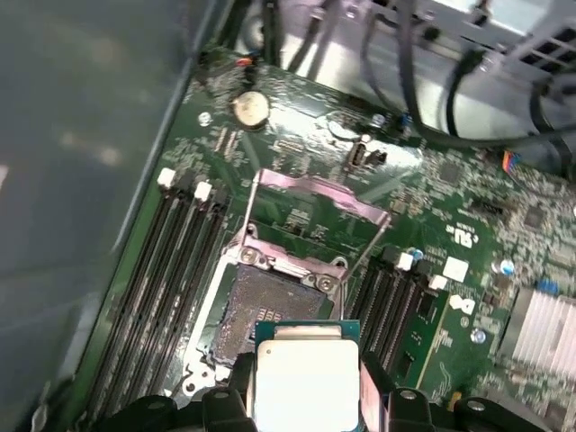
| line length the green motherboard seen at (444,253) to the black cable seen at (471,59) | 12.4 cm |
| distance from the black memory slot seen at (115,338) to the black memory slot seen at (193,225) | 7.7 cm |
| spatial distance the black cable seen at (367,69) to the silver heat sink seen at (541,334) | 18.8 cm |
